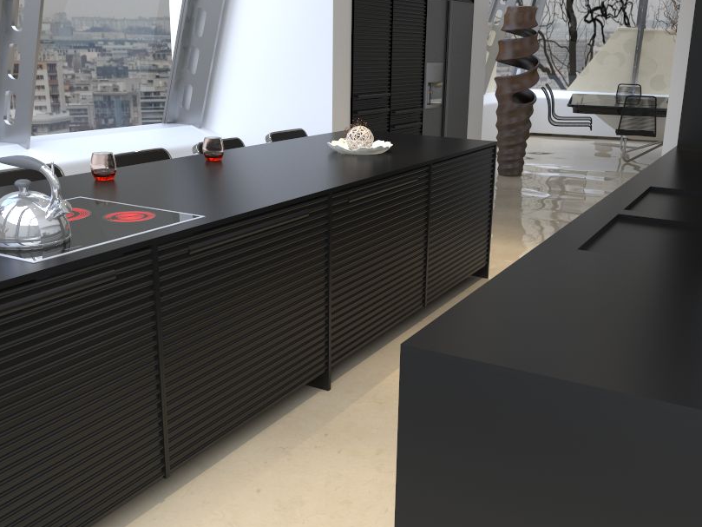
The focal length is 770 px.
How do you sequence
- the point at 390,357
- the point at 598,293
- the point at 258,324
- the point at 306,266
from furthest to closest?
the point at 390,357 > the point at 306,266 > the point at 258,324 > the point at 598,293

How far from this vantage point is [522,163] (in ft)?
28.2

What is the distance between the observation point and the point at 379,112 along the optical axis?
6155mm

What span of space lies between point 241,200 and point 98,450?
981mm

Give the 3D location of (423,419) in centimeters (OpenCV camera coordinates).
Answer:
(14, 30, 146)

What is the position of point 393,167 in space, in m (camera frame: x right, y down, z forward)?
(0.20, -0.44, 3.53)

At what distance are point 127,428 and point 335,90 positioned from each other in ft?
12.6

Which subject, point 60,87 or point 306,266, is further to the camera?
point 60,87

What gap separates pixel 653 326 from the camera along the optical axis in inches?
61.2

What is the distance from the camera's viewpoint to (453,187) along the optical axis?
4099 millimetres

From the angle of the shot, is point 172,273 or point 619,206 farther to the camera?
point 619,206

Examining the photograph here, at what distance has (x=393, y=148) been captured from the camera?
4.18m

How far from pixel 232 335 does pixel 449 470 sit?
4.21ft

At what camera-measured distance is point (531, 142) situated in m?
11.7

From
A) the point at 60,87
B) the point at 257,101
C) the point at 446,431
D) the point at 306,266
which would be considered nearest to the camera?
the point at 446,431

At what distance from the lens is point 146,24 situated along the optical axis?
5.70 m

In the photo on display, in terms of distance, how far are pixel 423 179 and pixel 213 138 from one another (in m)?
1.02

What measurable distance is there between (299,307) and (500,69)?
10.2 metres

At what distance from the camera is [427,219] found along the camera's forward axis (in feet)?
12.7

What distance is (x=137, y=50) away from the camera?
226 inches

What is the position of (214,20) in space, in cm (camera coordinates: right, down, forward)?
(-103, -184, 589)

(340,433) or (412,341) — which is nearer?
(412,341)

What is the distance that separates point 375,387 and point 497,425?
189 cm
